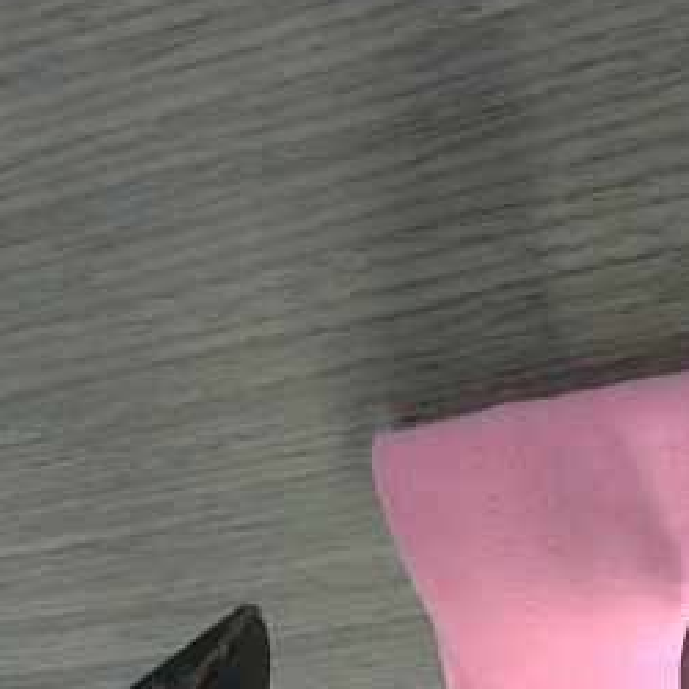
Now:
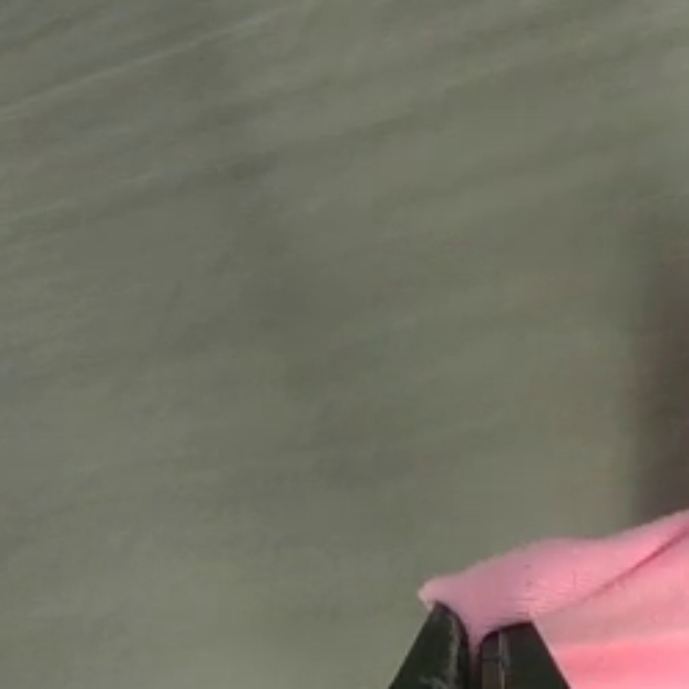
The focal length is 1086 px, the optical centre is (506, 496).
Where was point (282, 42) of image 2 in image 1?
[92, 566]
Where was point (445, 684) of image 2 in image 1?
on the gripper
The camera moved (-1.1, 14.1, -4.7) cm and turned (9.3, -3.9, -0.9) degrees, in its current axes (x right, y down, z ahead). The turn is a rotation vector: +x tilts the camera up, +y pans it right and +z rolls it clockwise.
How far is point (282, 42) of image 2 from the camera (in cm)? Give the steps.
Match in image 1: (92, 566)
Lens distortion: small
With the camera's turn undone = (92, 566) rotated by (-9.3, 3.9, 0.9) degrees = (164, 737)
Shift in y = 737 - 42 = 695 px
Pixels from centre = 737 - 496 = 241 px
Depth = (focal length * move down - pixels from centre * move ahead) / shift = (1086 * 14.1 - 241 * (-4.7)) / 695 = (15312.6 - (-1132.7)) / 695 = 16445.3 / 695 = 23.7 cm
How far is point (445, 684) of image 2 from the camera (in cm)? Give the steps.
Match in image 1: it moves with the camera, so can't triangulate
Depth by eye ≈ 11.4 cm
